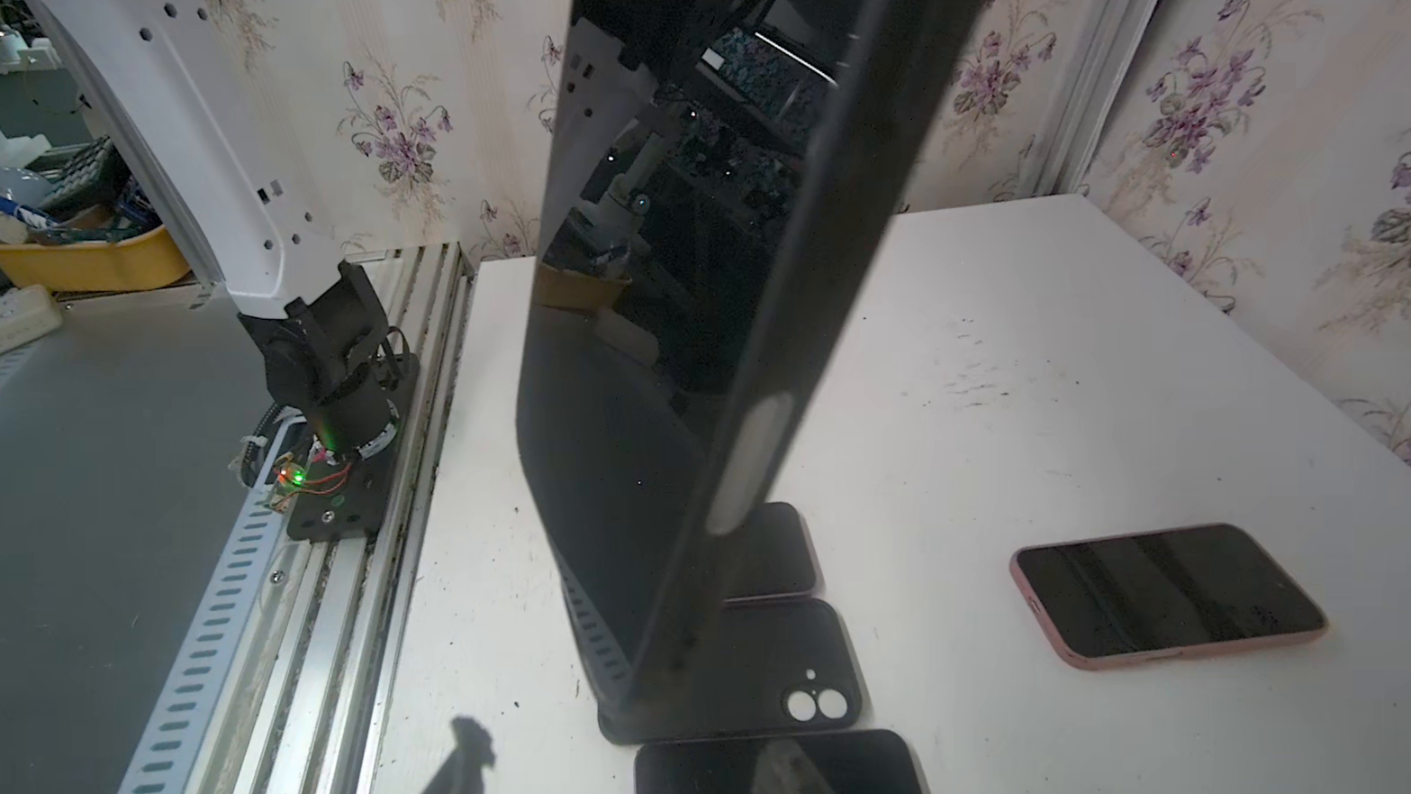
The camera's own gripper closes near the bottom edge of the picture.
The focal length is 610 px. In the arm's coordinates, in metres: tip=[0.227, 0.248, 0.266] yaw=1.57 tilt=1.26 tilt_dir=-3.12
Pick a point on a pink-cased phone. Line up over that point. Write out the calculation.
Pink-cased phone: pixel (1164, 595)
Going straight down, the gripper lands: below the image
Offset right in the image ~ 0.317 m
Offset up in the image ~ 0.159 m
Image right, in the arm's axes = (cos(yaw), sin(yaw)) = (cos(1.57), sin(1.57)) = (0.001, 1.000)
Image up, in the arm's axes = (-sin(yaw), cos(yaw)) = (-1.000, 0.001)
Move = offset right * image right + offset up * image up = 0.317 * (0.001, 1.000) + 0.159 * (-1.000, 0.001) = (-0.159, 0.317) m
New position = tip + move = (0.227, 0.248) + (-0.159, 0.317) = (0.068, 0.565) m
Distance to move = sqrt((-0.159)**2 + 0.317**2) = 0.355 m
Lined up before moving (within 0.02 m)? 0.355 >= 0.02, so no
